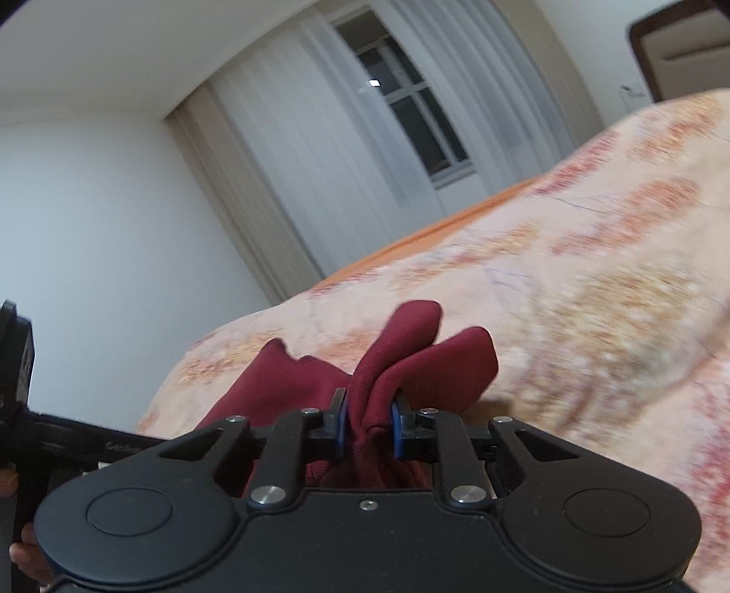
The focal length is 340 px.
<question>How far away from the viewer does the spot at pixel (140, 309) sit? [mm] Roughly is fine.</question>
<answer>1631 millimetres.</answer>
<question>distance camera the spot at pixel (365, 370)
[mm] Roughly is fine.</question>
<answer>136 millimetres.</answer>
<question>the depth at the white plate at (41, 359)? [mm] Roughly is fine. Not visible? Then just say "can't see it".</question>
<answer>can't see it</answer>
